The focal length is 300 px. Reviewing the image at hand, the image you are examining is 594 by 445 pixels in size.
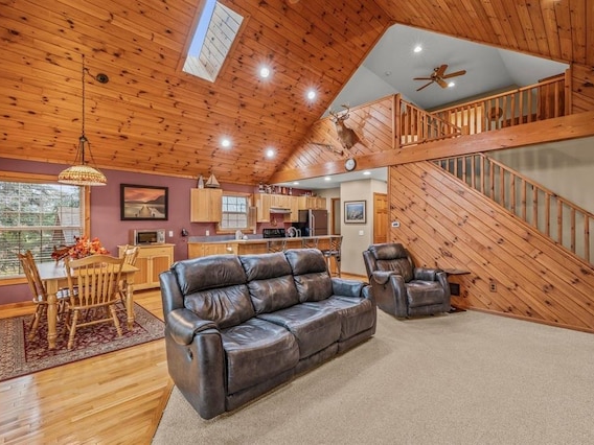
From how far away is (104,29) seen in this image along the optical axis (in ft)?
12.6

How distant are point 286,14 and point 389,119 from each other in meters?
2.58

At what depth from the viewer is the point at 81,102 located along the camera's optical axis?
4.65 meters

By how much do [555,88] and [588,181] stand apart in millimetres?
1735

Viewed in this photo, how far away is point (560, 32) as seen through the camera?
11.1 ft

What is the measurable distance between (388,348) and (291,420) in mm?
1529

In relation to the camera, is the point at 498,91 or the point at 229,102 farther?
the point at 498,91

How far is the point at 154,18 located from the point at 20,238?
4292 mm

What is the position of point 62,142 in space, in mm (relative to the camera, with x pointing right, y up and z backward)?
(-4008, 1370, -5236)

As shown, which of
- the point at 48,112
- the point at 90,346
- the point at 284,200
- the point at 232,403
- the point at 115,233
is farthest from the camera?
the point at 284,200

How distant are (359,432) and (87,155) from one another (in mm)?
6218

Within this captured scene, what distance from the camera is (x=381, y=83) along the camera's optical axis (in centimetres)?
730

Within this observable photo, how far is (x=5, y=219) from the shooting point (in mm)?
5125

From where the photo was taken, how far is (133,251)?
13.9 ft

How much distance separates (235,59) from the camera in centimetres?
488

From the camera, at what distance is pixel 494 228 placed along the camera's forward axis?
4306 mm

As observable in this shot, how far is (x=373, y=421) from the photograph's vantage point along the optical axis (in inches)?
79.0

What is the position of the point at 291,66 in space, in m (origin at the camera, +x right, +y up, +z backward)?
(-0.10, 2.84, -5.39)

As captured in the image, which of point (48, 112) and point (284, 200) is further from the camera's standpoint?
point (284, 200)

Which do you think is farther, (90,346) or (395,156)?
(395,156)

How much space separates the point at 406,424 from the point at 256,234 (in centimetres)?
658

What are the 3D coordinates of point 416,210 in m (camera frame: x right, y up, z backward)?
(2.14, 0.22, -5.19)

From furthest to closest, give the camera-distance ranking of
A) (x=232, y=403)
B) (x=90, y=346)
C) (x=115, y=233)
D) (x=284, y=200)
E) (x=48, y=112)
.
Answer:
(x=284, y=200)
(x=115, y=233)
(x=48, y=112)
(x=90, y=346)
(x=232, y=403)
